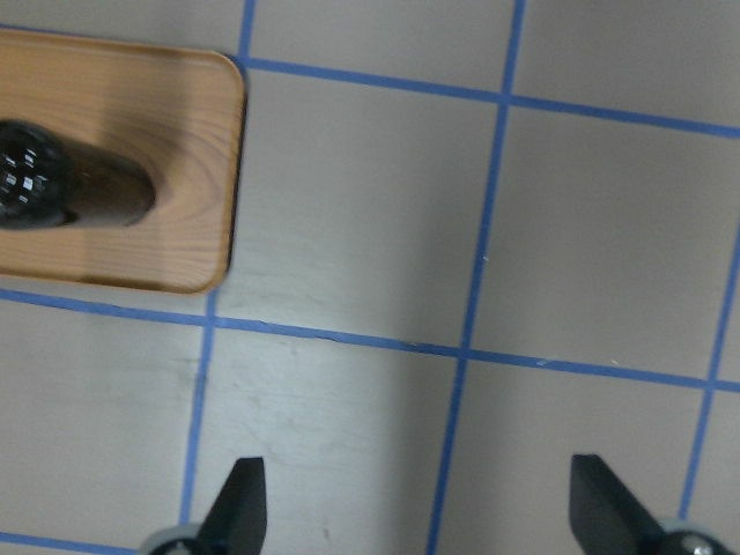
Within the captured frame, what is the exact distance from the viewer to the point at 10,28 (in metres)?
0.479

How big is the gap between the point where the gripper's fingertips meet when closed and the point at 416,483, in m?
0.386

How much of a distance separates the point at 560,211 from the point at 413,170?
0.142 m

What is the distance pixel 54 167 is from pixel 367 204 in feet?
0.829

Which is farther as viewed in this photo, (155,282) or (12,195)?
(155,282)

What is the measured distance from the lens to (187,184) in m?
0.490

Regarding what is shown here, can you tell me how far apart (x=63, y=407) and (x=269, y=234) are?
0.258 meters

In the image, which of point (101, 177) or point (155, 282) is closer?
point (101, 177)

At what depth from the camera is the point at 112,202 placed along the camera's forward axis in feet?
1.344

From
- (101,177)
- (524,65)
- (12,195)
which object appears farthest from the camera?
(524,65)

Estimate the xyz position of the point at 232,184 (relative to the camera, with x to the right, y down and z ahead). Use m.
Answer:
(-0.130, -0.084, 0.491)

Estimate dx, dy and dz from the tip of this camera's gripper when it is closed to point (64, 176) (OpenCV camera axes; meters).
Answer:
(-0.208, -0.122, 0.176)

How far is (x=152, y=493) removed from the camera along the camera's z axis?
514 mm

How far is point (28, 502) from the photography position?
514mm

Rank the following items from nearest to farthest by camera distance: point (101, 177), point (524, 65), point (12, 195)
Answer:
point (12, 195)
point (101, 177)
point (524, 65)

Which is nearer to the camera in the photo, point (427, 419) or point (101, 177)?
point (101, 177)

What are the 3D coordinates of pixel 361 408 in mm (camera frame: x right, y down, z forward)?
(-13, 126, 511)

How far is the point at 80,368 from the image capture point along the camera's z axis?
0.504 meters

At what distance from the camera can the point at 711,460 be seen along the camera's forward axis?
0.521m

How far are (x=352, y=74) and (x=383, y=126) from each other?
5.4cm

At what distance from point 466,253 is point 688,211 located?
21.2cm

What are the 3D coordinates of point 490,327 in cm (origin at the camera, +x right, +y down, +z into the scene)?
(11.0, 4.9, 50.7)

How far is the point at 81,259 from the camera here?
1.620 feet

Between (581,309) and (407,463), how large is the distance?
22.2cm

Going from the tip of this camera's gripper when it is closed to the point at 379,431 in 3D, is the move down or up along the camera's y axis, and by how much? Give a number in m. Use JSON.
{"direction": "down", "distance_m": 0.091}

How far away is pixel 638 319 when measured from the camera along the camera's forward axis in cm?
50.8

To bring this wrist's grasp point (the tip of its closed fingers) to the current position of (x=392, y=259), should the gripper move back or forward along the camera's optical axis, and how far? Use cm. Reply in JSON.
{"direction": "forward", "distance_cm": 34.0}
